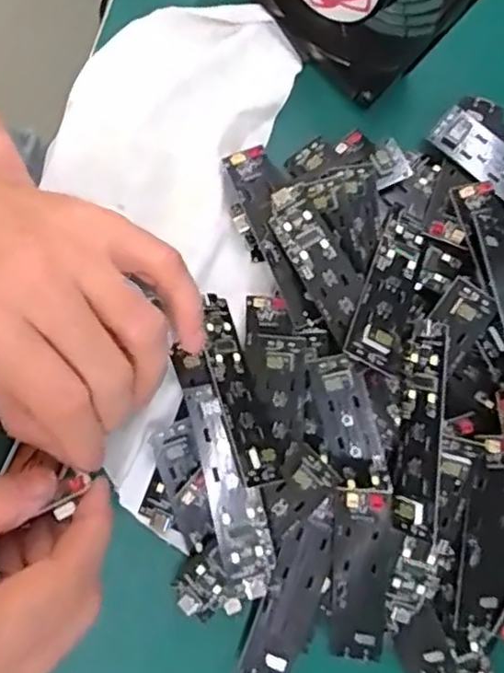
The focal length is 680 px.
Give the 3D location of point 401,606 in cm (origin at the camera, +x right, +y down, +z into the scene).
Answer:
(6.6, 12.0, 33.3)

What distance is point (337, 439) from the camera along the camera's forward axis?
32.9 cm

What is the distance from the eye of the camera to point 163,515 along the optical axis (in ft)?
1.102

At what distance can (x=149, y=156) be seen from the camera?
34.2cm

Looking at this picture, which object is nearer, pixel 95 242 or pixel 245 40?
pixel 95 242

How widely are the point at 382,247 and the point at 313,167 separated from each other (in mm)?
55

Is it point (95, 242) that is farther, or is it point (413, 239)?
point (413, 239)

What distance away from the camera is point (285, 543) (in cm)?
32.6

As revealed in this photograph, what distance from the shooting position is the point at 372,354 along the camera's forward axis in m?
0.305

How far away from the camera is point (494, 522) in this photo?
1.084 ft

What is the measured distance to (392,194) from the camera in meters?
0.350

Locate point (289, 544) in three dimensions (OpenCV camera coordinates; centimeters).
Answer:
(1.6, 9.3, 32.7)

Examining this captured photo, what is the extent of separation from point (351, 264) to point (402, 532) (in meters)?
0.120

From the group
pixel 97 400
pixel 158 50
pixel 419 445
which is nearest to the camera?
pixel 97 400

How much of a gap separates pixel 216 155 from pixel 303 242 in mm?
66

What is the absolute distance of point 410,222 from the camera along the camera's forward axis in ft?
1.116

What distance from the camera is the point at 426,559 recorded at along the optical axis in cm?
32.5

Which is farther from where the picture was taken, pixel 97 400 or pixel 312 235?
pixel 312 235

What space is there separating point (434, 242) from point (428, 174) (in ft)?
0.136

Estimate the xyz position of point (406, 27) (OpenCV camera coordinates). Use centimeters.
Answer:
(8.0, -16.1, 34.4)

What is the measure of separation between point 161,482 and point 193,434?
3.3 centimetres

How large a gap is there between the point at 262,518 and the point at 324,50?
0.237 metres

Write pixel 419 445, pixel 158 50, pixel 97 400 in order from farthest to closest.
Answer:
pixel 158 50, pixel 419 445, pixel 97 400
